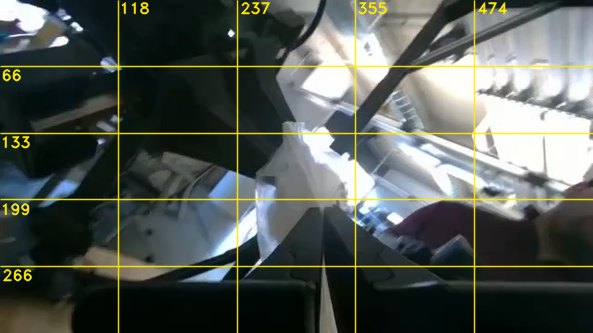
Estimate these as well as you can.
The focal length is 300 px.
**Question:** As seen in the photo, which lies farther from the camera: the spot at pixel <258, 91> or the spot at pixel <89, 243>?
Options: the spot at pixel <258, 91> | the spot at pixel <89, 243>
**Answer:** the spot at pixel <89, 243>

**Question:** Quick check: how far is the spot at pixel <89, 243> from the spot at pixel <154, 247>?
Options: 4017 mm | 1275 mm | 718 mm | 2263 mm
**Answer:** 2263 mm

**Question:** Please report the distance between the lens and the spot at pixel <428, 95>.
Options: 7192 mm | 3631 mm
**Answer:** 3631 mm

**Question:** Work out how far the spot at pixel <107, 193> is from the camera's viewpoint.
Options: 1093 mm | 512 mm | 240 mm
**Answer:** 512 mm

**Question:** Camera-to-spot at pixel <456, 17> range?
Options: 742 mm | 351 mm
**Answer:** 742 mm

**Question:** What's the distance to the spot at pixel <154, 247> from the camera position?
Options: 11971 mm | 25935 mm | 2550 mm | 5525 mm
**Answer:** 2550 mm

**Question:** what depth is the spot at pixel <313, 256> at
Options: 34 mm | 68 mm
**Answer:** 68 mm

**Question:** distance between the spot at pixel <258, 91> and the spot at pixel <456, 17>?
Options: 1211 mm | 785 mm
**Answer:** 785 mm

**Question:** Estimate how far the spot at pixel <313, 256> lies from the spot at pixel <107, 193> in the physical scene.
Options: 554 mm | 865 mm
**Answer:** 554 mm

